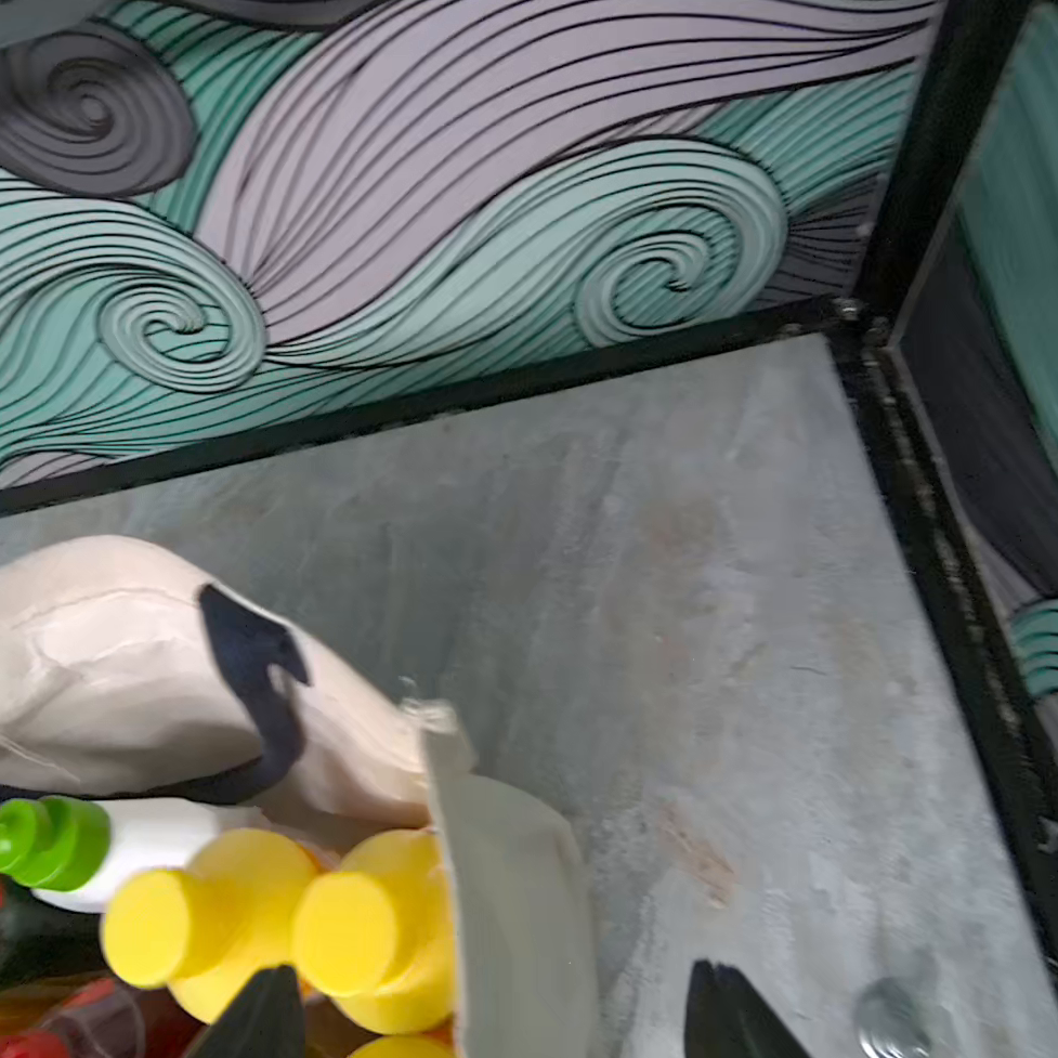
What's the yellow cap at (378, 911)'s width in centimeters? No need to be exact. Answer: 4
